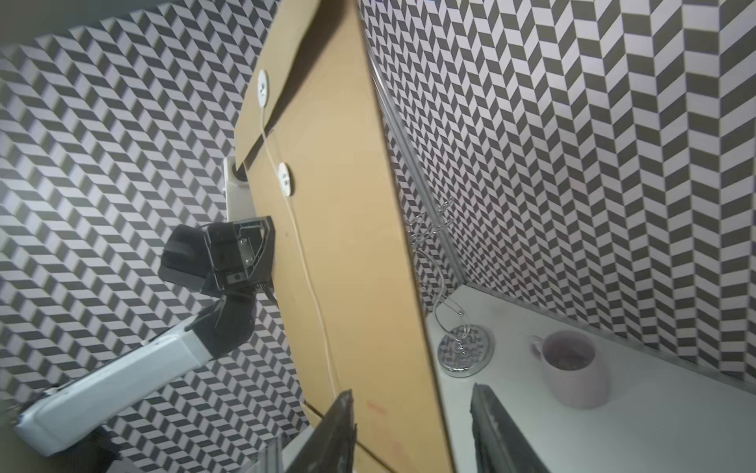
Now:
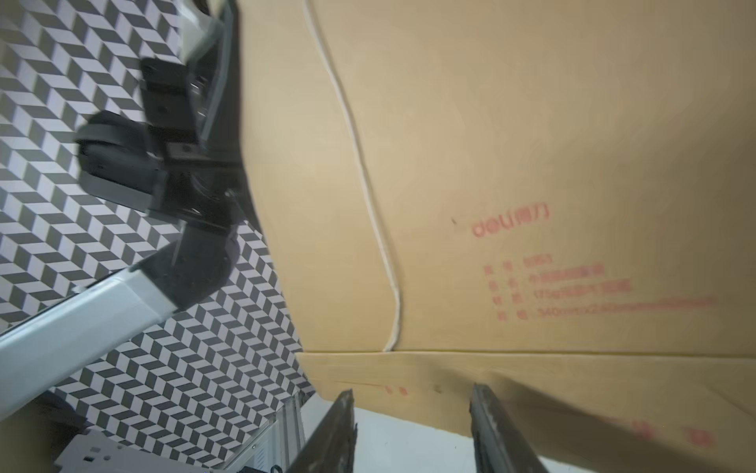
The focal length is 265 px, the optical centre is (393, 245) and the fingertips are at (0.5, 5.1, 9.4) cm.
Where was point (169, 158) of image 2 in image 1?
[227, 284]
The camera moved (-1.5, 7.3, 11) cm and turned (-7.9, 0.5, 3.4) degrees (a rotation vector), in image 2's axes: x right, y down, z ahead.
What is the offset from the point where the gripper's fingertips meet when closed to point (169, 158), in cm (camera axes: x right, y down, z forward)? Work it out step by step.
Match in image 1: (227, 284)
Lens distortion: small, but non-square pixels can throw off triangulation
Depth ≈ 17.4 cm
Right of the camera ≈ -14.9 cm
Down from the camera ≈ -5.4 cm
Offset = (right, down, depth) - fingertips = (-14.9, -5.4, 17.4) - (0.5, 5.1, 9.4) = (-15.4, -10.5, 8.0) cm
Between the fingers? no
